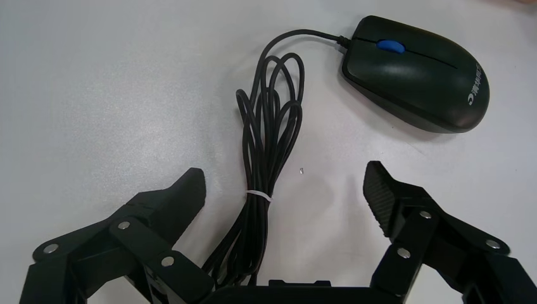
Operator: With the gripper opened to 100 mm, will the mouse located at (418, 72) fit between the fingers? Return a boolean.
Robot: true
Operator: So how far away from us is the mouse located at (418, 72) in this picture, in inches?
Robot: 7.4 in
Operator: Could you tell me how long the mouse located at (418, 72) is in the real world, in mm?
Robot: 109 mm
